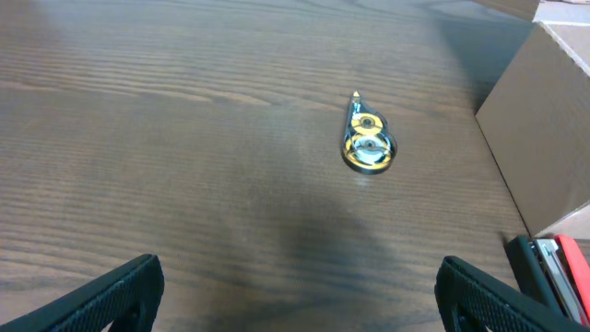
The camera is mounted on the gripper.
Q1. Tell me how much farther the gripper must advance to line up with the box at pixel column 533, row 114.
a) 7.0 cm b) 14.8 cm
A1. b) 14.8 cm

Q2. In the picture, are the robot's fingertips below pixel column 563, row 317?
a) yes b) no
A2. b) no

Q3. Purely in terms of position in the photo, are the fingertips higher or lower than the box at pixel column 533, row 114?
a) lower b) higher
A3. a) lower

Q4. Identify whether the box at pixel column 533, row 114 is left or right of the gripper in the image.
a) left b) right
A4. b) right

